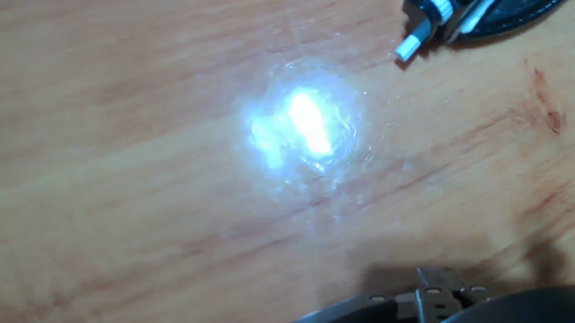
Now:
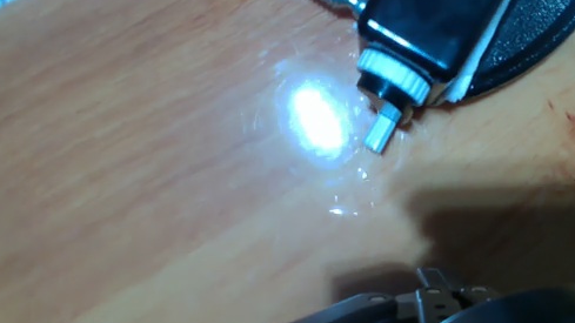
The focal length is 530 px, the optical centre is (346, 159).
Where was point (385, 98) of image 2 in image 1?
[423, 10]
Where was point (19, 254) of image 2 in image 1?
[130, 83]
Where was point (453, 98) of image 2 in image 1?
[463, 30]
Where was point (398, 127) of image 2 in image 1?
[420, 50]
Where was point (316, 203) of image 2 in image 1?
[351, 93]
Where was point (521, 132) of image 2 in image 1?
[502, 74]
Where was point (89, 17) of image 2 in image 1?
out of view
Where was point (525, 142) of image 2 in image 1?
[503, 82]
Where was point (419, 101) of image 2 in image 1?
[443, 19]
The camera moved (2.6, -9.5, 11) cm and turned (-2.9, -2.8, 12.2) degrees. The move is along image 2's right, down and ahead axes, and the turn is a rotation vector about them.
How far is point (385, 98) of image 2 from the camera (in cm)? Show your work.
In image 1: (423, 10)
Lens distortion: small
With the camera's turn undone = (423, 10) rotated by (2.9, 2.8, -12.2) degrees = (414, -36)
Parallax in y = -36 - 98 = -134 px
Pixels from centre = -36 - 159 = -195 px
Depth = (focal length * move down - pixels from centre * move ahead) / parallax = (530 * (-9.5) - (-195) * 11) / (-134) = (-5035 - (-2145)) / (-134) = -2890 / (-134) = 21.6 cm
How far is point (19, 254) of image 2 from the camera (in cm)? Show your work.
In image 1: (130, 83)
Lens distortion: small
With the camera's turn undone = (130, 83) rotated by (2.9, 2.8, -12.2) degrees = (144, 102)
Parallax in y = 102 - 254 = -152 px
Pixels from centre = 102 - 159 = -57 px
Depth = (focal length * move down - pixels from centre * move ahead) / parallax = (530 * (-9.5) - (-57) * 11) / (-152) = (-5035 - (-627)) / (-152) = -4408 / (-152) = 29.0 cm
